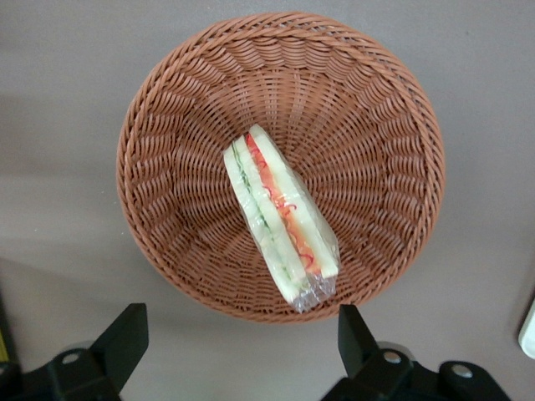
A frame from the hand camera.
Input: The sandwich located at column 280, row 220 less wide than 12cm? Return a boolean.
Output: true
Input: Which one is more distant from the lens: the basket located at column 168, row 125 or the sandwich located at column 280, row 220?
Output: The more distant is the basket.
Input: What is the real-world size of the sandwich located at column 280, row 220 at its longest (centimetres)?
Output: About 15.6cm, I think.
